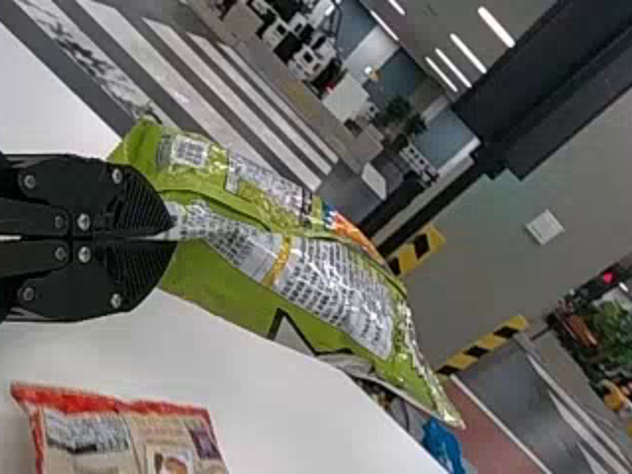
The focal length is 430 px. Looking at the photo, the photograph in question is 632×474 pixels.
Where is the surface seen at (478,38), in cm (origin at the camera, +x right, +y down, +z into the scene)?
(246.9, -301.9, 653.8)

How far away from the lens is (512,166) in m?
1.32

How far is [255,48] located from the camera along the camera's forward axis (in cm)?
724.0

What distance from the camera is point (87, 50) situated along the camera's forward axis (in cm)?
252.7

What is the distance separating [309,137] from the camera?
573.7 centimetres

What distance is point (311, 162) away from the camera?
4.84m

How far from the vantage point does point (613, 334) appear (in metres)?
9.20

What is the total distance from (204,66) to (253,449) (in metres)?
4.46

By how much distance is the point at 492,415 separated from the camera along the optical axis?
3456 millimetres

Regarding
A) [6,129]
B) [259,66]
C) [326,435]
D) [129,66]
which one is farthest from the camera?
[259,66]

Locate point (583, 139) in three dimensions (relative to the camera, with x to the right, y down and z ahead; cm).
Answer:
(119.5, -43.8, 193.9)

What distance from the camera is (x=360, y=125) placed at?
932.9 cm

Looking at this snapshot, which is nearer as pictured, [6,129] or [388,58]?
[6,129]

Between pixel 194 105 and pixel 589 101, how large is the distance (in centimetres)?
272.3

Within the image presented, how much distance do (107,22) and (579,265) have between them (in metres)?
3.43

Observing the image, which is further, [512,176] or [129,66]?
[129,66]

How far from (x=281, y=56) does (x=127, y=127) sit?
7.26 metres

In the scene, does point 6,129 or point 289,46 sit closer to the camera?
point 6,129

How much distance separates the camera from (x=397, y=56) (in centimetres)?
1330.0

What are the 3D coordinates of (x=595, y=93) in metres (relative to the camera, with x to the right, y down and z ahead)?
(0.807, -0.415, 1.253)

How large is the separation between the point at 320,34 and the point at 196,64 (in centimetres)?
594.7

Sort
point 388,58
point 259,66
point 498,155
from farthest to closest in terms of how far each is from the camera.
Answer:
point 388,58 → point 259,66 → point 498,155

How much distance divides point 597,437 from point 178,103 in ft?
23.16
